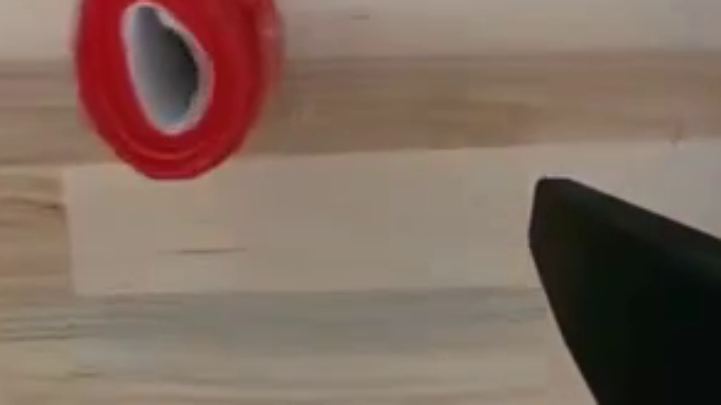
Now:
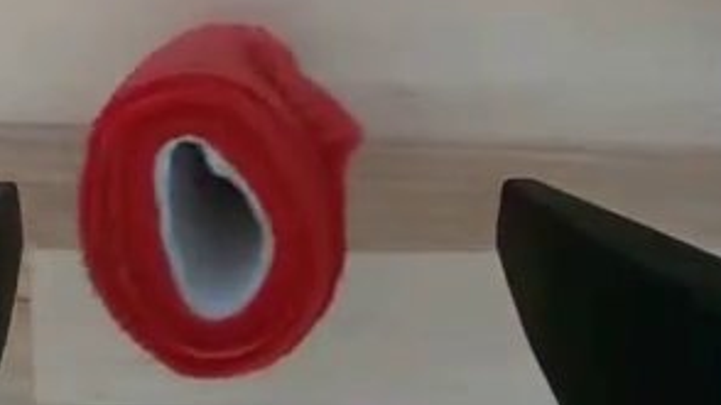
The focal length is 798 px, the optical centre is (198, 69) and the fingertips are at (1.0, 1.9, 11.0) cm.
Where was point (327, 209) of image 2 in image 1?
[247, 51]
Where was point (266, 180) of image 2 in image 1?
[202, 29]
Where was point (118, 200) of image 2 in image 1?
[98, 52]
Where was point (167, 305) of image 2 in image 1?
[137, 122]
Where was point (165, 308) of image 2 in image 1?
[135, 125]
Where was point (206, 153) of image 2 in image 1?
[158, 12]
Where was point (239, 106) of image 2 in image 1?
out of view
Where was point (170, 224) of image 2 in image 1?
[135, 64]
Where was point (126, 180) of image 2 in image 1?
[103, 36]
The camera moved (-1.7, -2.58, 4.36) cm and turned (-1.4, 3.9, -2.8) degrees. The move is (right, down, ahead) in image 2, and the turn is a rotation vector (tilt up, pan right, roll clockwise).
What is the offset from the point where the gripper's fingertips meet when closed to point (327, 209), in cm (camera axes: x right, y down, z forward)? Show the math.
In image 1: (247, 51)
Lens distortion: small
Corrected for the turn = (247, 51) rotated by (1.4, -3.9, 2.8) degrees = (194, 33)
Parallax in y = 33 - 209 = -176 px
Pixels from centre = 33 - 69 = -36 px
Depth = (focal length × move down - pixels from centre × move ahead) / parallax = (798 × (-2.58) - (-36) × 4.36) / (-176) = (-2058.84 - (-156.96)) / (-176) = -1901.88 / (-176) = 10.8 cm
Right of the camera = (x - centre x) × depth / focal length = (327 - 198) × 10.8 / 798 = 1.7 cm
Down from the camera = (y - centre y) × depth / focal length = (209 - 69) × 10.8 / 798 = 1.9 cm
Offset = (right, down, depth) - fingertips = (1.7, 1.9, 10.8) - (1.0, 1.9, 11.0) = (0.7, 0.0, -0.2) cm
Between the fingers? yes
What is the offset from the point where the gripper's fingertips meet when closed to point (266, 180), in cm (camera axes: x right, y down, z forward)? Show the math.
In image 1: (202, 29)
Lens distortion: small
Corrected for the turn = (202, 29) rotated by (1.4, -3.9, 2.8) degrees = (150, 8)
Parallax in y = 8 - 180 = -172 px
Pixels from centre = 8 - 69 = -61 px
Depth = (focal length × move down - pixels from centre × move ahead) / parallax = (798 × (-2.58) - (-61) × 4.36) / (-172) = (-2058.84 - (-265.96)) / (-172) = -1792.88 / (-172) = 10.4 cm
Right of the camera = (x - centre x) × depth / focal length = (266 - 198) × 10.4 / 798 = 0.9 cm
Down from the camera = (y - centre y) × depth / focal length = (180 - 69) × 10.4 / 798 = 1.4 cm
Offset = (right, down, depth) - fingertips = (0.9, 1.4, 10.4) - (1.0, 1.9, 11.0) = (-0.1, -0.5, -0.6) cm
Between the fingers? yes
